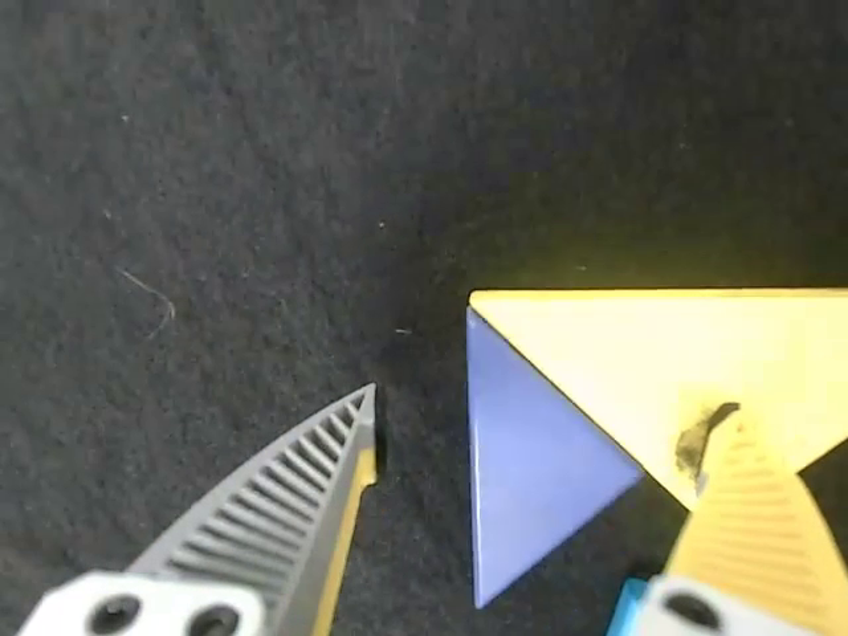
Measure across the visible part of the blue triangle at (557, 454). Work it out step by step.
Real size ≈ 2.9 cm
Endpoints: (471, 457), (625, 453)
Size in the image = √((625 − 471)² + (457 − 453)²) = 154 px
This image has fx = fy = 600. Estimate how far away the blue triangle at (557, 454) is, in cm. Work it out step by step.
Distance = focal length × real size / size in the image = 600 × 2.9 / 154 = 11.3 cm
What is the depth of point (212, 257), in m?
0.117
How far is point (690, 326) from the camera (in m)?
0.106
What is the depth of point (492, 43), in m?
0.100
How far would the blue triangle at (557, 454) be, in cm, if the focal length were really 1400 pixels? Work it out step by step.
Distance = focal length × real size / size in the image = 1400 × 2.9 / 154 = 26.4 cm
